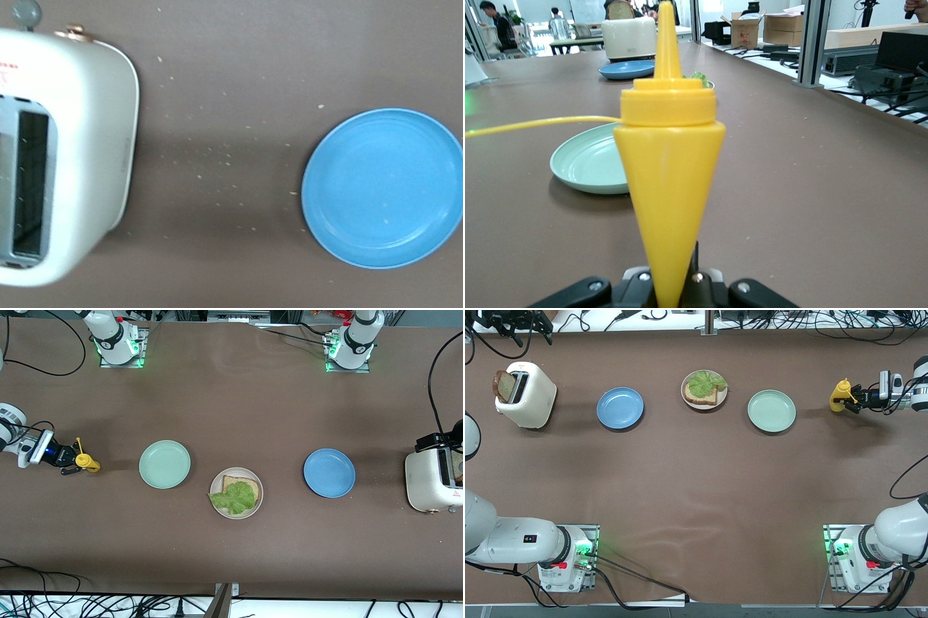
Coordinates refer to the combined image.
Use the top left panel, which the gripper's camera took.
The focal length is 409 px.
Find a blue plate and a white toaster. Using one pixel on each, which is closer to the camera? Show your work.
Blue plate: at (386, 185), depth ≈ 49.7 cm
White toaster: at (84, 149), depth ≈ 34.0 cm
Depths: 34.0 < 49.7
Answer: white toaster
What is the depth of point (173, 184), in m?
0.505
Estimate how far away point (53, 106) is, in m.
0.324
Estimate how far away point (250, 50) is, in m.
0.470
